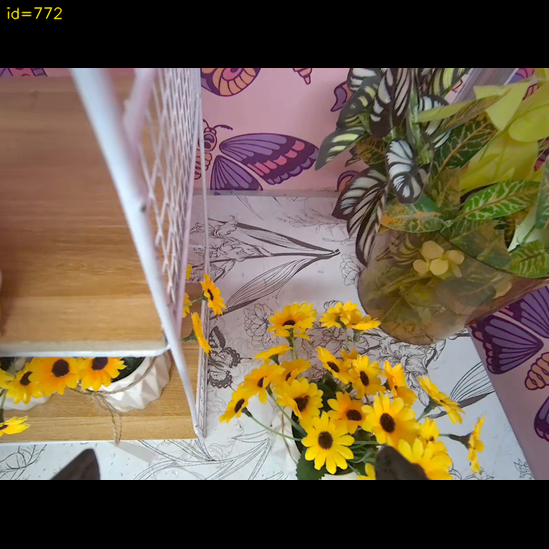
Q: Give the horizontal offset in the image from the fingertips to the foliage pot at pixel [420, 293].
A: 8.3 inches right
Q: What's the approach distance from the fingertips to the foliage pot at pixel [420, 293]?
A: 9.3 inches
